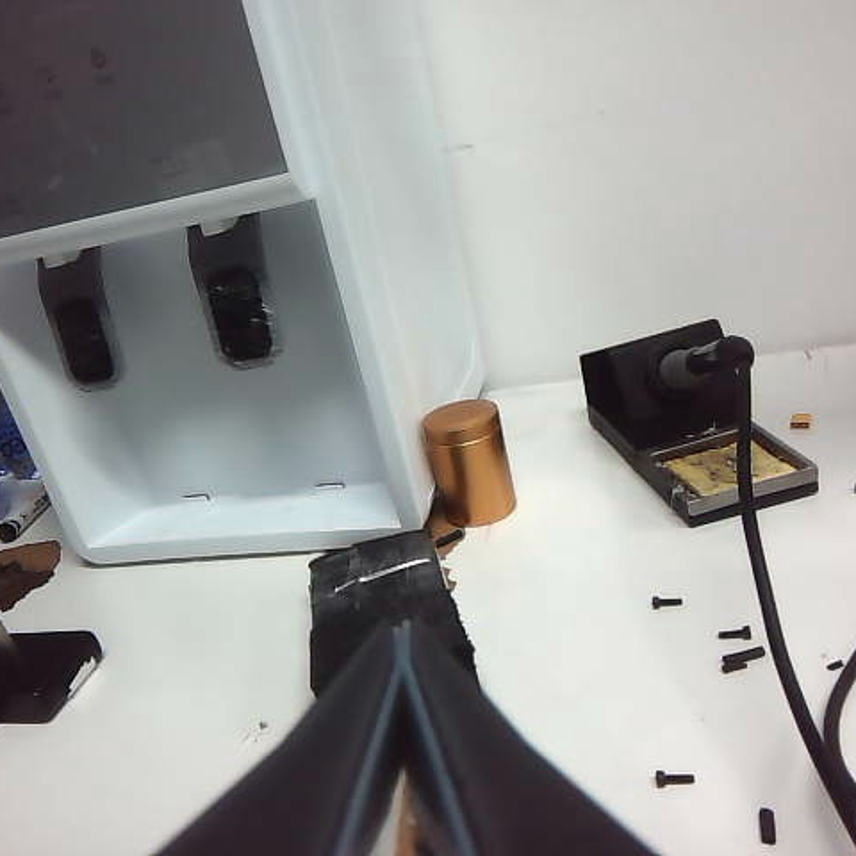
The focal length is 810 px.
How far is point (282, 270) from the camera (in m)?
0.450
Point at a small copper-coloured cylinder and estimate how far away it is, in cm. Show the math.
Location: (460, 428)
Opposite edges: (456, 401), (480, 524)
Apparent size = sqrt((480 - 456)^2 + (524 - 401)^2) = 125 px
Actual size: about 7.4 cm
Depth = focal length * actual size / apparent size = 810 * 7.4 / 125 = 48.0 cm
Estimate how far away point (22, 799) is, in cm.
36.1
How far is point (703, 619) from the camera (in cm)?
36.1
